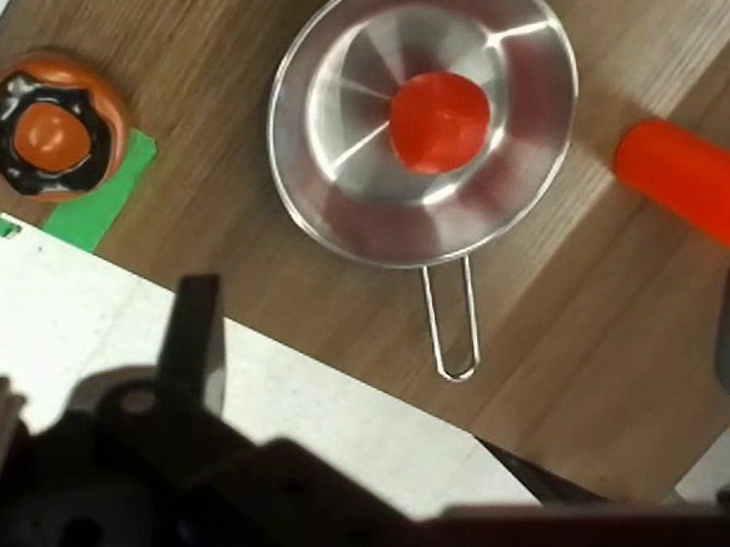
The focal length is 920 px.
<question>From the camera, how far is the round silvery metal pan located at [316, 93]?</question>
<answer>38.7 cm.</answer>
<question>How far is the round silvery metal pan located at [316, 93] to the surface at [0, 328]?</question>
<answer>89.6 cm.</answer>
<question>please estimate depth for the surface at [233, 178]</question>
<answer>40.2 cm.</answer>
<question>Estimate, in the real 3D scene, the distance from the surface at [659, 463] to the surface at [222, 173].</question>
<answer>32.3 cm.</answer>
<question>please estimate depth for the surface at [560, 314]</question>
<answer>48.5 cm.</answer>
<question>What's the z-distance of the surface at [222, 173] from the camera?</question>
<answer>40.0 cm.</answer>
